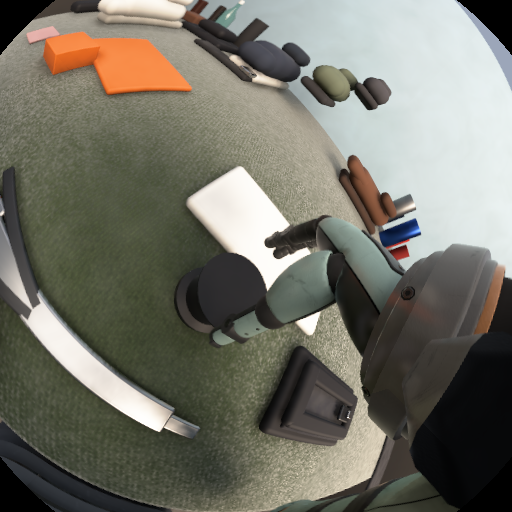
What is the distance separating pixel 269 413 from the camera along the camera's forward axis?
0.19 metres

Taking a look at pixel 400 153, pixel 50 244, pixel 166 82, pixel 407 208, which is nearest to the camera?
pixel 50 244

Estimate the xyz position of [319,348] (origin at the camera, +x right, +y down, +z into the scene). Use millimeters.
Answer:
(113, 164, 309)

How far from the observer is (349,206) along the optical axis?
67.1 cm

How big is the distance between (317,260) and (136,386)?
176mm

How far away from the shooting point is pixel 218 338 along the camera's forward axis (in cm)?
11.3

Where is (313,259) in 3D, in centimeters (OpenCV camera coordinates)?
(2.4, 0.1, 7.9)

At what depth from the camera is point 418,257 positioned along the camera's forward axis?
149.0 cm

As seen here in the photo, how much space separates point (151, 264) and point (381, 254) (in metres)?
0.19

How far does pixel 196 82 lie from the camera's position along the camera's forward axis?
0.31 metres

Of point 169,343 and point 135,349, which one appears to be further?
point 169,343

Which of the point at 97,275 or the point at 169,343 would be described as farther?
the point at 169,343

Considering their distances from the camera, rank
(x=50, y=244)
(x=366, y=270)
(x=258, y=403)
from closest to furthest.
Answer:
(x=366, y=270) → (x=50, y=244) → (x=258, y=403)

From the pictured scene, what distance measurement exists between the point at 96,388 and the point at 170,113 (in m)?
0.37

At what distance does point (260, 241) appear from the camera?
0.26 m

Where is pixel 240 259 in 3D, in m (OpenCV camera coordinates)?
(-0.014, 0.003, 0.172)

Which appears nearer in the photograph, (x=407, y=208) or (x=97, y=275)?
(x=97, y=275)

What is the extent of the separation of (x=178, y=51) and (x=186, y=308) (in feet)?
2.20

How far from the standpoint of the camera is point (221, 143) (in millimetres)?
297

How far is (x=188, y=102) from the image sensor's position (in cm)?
27.4

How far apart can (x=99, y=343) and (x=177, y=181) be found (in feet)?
0.66

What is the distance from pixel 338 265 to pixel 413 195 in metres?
1.77

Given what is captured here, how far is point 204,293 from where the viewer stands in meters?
0.14
